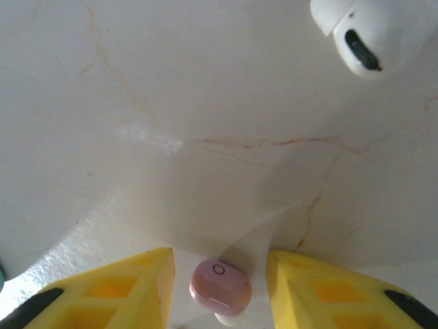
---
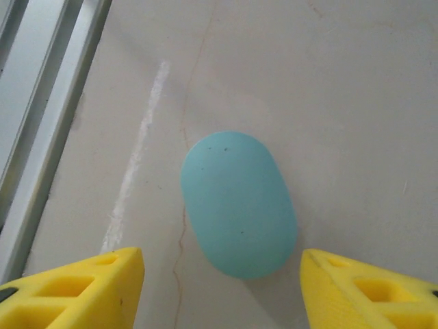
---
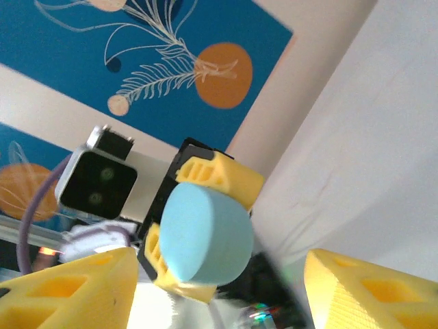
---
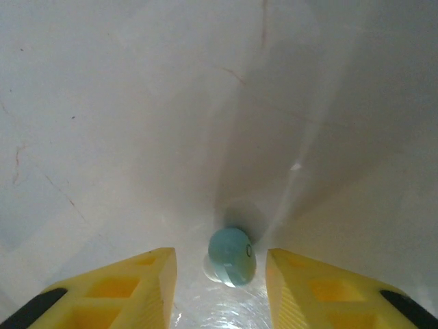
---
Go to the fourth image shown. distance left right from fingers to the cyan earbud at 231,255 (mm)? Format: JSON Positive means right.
{"right_mm": 3}
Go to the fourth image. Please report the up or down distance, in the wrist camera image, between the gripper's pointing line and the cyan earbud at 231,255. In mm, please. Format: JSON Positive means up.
{"up_mm": 6}
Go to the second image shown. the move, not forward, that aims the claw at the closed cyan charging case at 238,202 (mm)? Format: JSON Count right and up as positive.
{"right_mm": 7, "up_mm": 7}
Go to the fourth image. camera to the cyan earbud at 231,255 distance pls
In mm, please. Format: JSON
{"answer_mm": 88}
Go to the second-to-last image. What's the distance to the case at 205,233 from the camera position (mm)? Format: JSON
{"answer_mm": 114}
